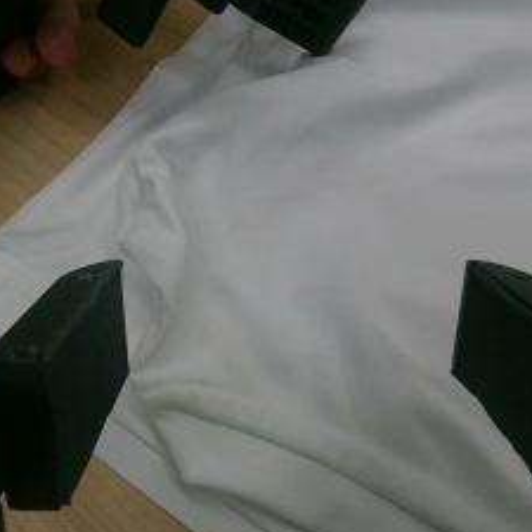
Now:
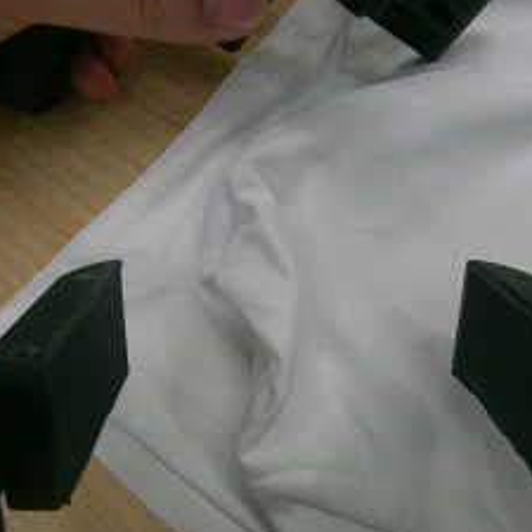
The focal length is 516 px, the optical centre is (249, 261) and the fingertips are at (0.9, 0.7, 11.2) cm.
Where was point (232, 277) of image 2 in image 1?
[138, 241]
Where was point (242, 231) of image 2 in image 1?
[146, 202]
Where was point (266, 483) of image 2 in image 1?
[151, 395]
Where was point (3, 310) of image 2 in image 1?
out of view
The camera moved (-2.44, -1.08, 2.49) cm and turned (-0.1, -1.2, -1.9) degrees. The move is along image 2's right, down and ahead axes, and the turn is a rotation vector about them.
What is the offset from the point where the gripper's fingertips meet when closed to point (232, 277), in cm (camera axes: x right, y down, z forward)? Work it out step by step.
In image 1: (138, 241)
Lens distortion: small
Without the rotation = (138, 241) rotated by (0.1, 1.2, 1.9) degrees = (150, 237)
Disparity in x = 150 − 232 = -82 px
Pixels from centre = 150 − 249 = -99 px
Depth = (focal length × move right − pixels from centre × move ahead) / disparity = (516 × (-2.44) − (-99) × 2.49) / (-82) = (-1259.04 − (-246.51)) / (-82) = -1012.53 / (-82) = 12.3 cm
Right of the camera = (x − centre x) × depth / focal length = (232 − 249) × 12.3 / 516 = -0.4 cm
Down from the camera = (y − centre y) × depth / focal length = (277 − 261) × 12.3 / 516 = 0.4 cm
From the fingertips = (right, down, depth) − fingertips = (-0.4, 0.4, 12.3) − (0.9, 0.7, 11.2) = (-1.3, -0.3, 1.1) cm
Between the fingers? maybe
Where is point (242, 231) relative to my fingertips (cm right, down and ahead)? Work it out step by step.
In image 1: (146, 202)
Lens distortion: small
Without the rotation = (146, 202) rotated by (0.1, 1.2, 1.9) degrees = (159, 198)
Disparity in x = 159 − 242 = -83 px
Pixels from centre = 159 − 249 = -90 px
Depth = (focal length × move right − pixels from centre × move ahead) / disparity = (516 × (-2.44) − (-90) × 2.49) / (-83) = (-1259.04 − (-224.1)) / (-83) = -1034.94 / (-83) = 12.5 cm
Right of the camera = (x − centre x) × depth / focal length = (242 − 249) × 12.5 / 516 = -0.2 cm
Down from the camera = (y − centre y) × depth / focal length = (231 − 261) × 12.5 / 516 = -0.7 cm
From the fingertips = (right, down, depth) − fingertips = (-0.2, -0.7, 12.5) − (0.9, 0.7, 11.2) = (-1.1, -1.4, 1.3) cm
Between the fingers? no
